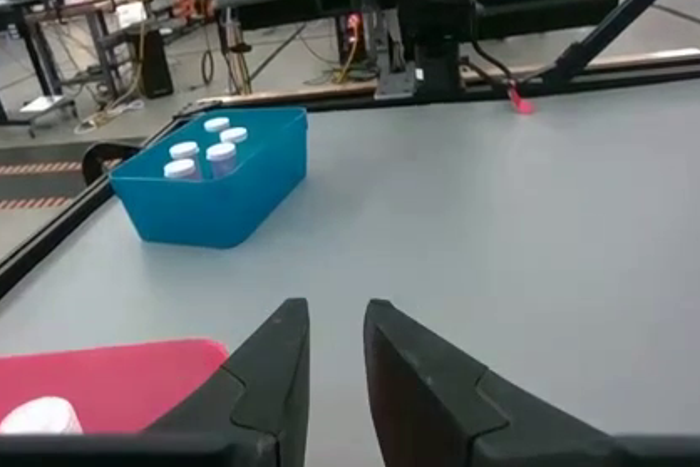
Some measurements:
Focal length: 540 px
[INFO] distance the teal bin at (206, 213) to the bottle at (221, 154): 2.7in
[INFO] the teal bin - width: 7.9in
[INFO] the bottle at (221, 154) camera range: 20.2in
